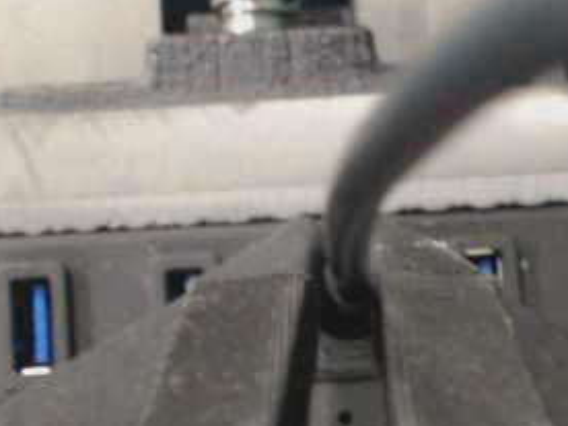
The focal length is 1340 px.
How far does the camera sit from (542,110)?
0.19 metres

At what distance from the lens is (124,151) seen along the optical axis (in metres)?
0.19

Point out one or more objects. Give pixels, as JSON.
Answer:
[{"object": "USB", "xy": [340, 287]}]

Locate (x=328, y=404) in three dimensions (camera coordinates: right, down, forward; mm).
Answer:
(6, 27, 185)

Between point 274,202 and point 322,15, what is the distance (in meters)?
0.05

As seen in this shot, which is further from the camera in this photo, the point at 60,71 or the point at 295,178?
the point at 60,71

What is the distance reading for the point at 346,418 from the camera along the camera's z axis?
0.19 meters

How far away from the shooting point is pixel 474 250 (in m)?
0.19

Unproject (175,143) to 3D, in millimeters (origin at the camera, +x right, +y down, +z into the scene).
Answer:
(-15, -10, 189)

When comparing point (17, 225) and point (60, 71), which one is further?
point (60, 71)

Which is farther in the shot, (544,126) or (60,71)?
(60,71)

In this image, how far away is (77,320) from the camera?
185 millimetres

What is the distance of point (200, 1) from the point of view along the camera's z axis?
0.23m

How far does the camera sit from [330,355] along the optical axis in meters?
0.19

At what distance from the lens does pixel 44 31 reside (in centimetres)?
21.4

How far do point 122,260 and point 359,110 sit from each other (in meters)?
0.04
